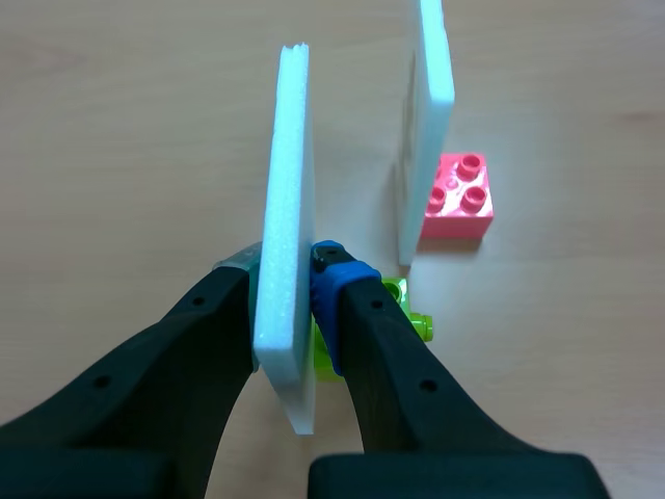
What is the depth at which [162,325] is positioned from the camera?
0.254 ft

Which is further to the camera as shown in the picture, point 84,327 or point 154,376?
point 84,327

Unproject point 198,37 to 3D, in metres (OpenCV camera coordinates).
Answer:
(-0.088, -0.131, 0.252)

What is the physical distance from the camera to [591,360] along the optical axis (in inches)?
6.22

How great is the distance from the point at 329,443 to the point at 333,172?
122mm

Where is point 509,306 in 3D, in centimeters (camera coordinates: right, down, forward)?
(7.1, 2.5, 16.9)

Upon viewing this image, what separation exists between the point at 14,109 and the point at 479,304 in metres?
0.275

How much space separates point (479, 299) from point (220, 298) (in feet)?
0.387

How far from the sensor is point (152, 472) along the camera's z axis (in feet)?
0.144

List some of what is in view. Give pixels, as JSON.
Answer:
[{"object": "green brick", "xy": [407, 317]}]

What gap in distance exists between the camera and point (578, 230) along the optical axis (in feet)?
0.597

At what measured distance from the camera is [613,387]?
15.3cm

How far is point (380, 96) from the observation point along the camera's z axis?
223 millimetres

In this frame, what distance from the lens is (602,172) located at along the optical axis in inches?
7.67

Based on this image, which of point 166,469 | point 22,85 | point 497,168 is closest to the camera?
point 166,469

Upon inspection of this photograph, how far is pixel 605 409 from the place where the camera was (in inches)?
5.91

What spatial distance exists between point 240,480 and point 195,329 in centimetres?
9.5

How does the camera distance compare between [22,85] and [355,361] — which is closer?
[355,361]
